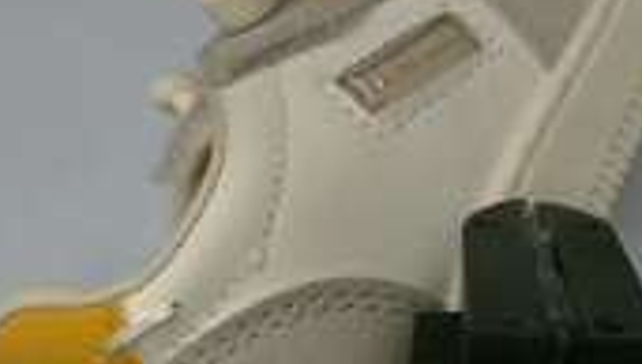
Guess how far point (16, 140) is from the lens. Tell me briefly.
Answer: About 236 mm.
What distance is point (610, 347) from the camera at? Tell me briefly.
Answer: Roughly 73 mm.
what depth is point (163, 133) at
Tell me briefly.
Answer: It's roughly 228 mm from the lens.
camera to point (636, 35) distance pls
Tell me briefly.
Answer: Estimated at 141 mm.
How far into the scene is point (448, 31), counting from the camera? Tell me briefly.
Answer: About 143 mm from the camera.
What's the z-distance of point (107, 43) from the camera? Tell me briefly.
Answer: 256 mm, roughly.
